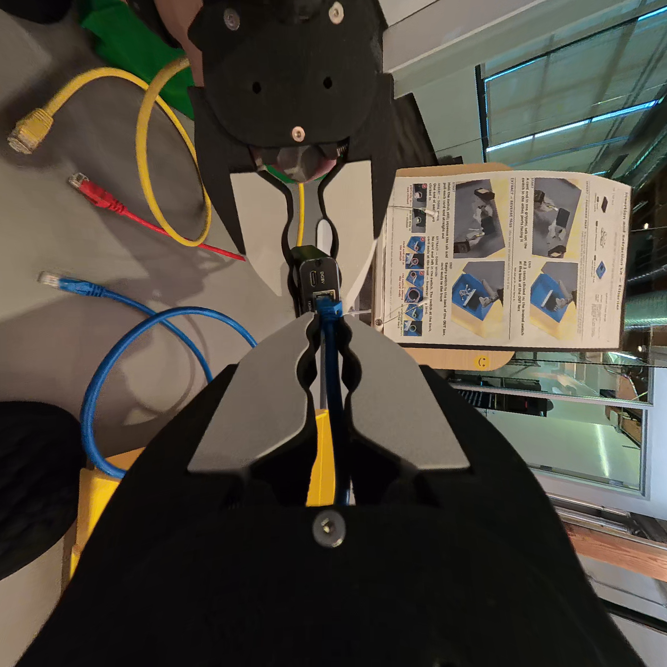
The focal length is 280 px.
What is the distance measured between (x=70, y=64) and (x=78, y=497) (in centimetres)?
36.5

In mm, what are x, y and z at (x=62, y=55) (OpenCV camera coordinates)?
(-225, -231, 232)

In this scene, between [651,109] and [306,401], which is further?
[651,109]

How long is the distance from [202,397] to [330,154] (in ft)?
0.41

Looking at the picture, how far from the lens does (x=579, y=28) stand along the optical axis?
279.1 centimetres

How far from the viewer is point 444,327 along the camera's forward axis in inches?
18.63

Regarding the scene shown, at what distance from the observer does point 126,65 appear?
25.7 centimetres

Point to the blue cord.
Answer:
(330,361)

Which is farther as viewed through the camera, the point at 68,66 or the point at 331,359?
the point at 68,66

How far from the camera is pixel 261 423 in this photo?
75 millimetres

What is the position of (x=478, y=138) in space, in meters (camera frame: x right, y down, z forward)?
(2.239, -3.006, 4.320)

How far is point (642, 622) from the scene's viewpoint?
1.21 m

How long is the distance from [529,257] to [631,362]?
4.65 meters

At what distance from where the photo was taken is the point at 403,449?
2.67 inches

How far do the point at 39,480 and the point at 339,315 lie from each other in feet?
0.88

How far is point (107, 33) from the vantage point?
22.8 centimetres

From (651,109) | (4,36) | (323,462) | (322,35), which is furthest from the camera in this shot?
(651,109)

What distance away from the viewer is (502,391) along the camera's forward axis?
139.28 inches
